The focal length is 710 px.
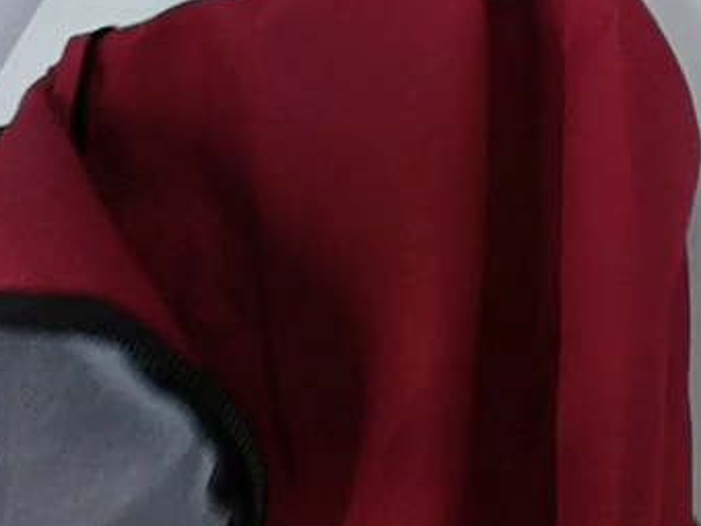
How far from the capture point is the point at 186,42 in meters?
0.23

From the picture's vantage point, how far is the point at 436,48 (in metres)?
0.18

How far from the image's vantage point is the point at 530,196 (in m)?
0.16

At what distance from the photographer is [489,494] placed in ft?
0.47

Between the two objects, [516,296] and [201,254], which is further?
[201,254]

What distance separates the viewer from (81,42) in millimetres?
244

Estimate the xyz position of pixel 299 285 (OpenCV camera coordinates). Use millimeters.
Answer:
(-13, 6, 178)

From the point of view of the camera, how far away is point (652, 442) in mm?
129

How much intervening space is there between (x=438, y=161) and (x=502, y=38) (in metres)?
0.04

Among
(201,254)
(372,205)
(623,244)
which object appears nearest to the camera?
(623,244)

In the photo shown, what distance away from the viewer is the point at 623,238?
0.14 meters

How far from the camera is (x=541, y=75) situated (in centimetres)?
17.0

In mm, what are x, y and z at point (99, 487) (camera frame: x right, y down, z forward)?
(-62, 55, 163)

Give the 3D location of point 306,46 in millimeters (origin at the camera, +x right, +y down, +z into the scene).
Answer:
(-14, -63, 200)

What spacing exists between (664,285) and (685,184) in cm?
3.3

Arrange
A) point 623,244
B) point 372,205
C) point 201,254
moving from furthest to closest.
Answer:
point 201,254 → point 372,205 → point 623,244

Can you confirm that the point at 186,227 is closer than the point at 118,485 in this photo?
No

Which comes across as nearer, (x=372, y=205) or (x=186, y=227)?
(x=372, y=205)

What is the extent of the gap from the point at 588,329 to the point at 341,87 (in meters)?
0.09

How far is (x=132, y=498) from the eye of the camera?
156 millimetres

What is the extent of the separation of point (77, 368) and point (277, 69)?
101 mm

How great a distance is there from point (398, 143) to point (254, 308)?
5.7 centimetres

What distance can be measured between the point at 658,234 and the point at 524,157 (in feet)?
0.13
